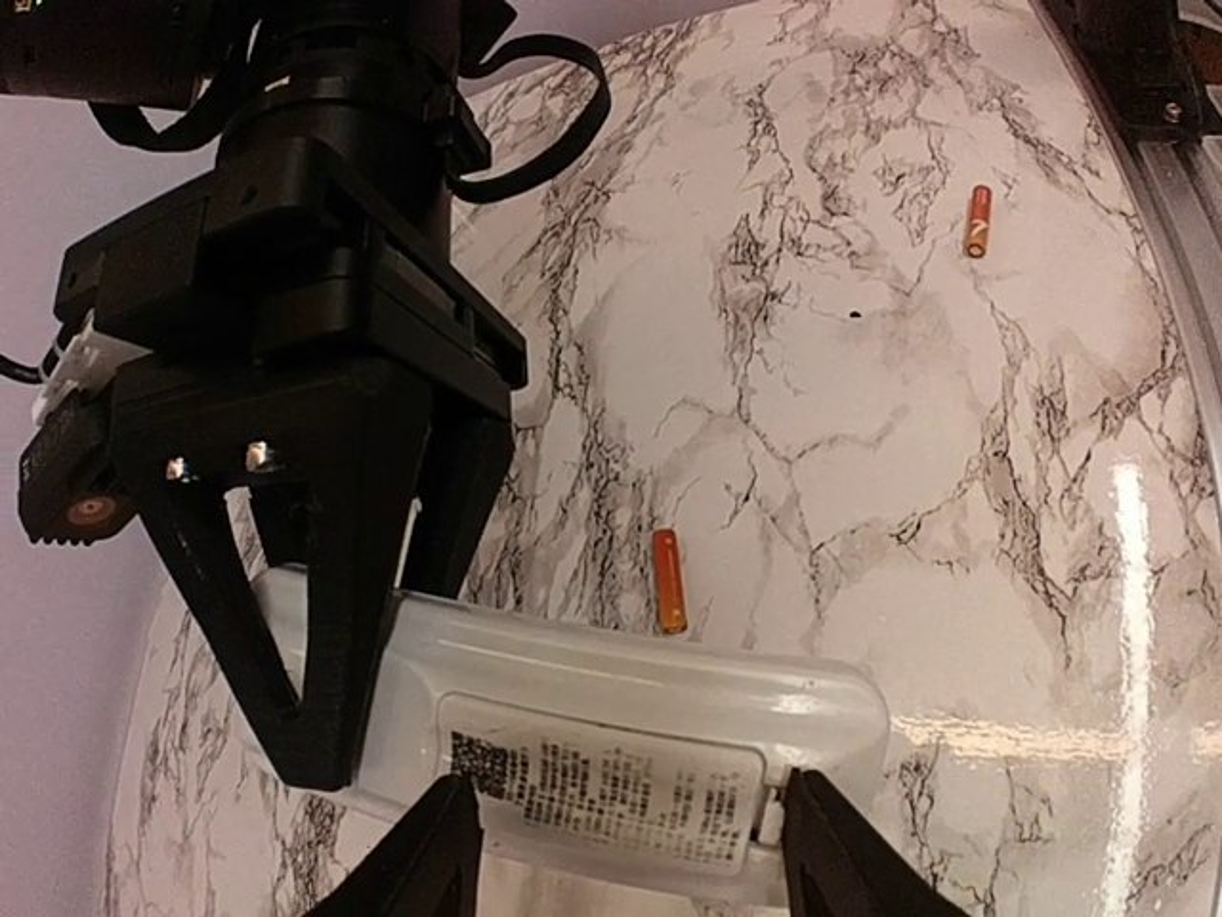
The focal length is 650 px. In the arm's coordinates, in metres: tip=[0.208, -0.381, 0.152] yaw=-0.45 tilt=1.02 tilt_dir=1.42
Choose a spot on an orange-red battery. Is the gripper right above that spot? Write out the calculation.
Orange-red battery: at (673, 606)
Going straight down, the gripper lands at: (638, 807)
Offset right in the image ≈ -0.044 m (as if seen from straight overhead; perspective puts the point's pixel right of the landing spot)
Offset up in the image ≈ 0.080 m
Image right, in the arm's axes = (cos(yaw), sin(yaw)) = (cos(-0.45), sin(-0.45)) = (0.900, -0.435)
Image up, in the arm's axes = (-sin(yaw), cos(yaw)) = (0.435, 0.900)
Move = offset right × image right + offset up × image up = -0.044 × (0.900, -0.435) + 0.080 × (0.435, 0.900) = (-0.005, 0.091) m
Target = tip + move = (0.208, -0.381) + (-0.005, 0.091) = (0.203, -0.290) m
Length of the move = √((-0.005)² + 0.091²) = 0.091 m
Lined up (within 0.02 m)? 0.091 ≥ 0.02, so no
